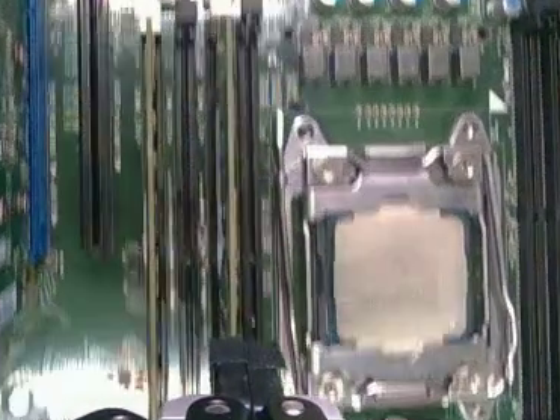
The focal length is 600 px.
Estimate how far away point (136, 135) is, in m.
0.192
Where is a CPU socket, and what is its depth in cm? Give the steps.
Location: (406, 310)
Edge pixels: (392, 145), (407, 406)
Apparent size = √((407 − 392)² + (406 − 145)²) = 261 px
Physical size ≈ 8.4 cm
Distance = focal length × physical size ÷ apparent size = 600 × 8.4 ÷ 261 = 19.3 cm
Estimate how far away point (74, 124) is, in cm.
19.1
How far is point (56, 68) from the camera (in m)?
0.191
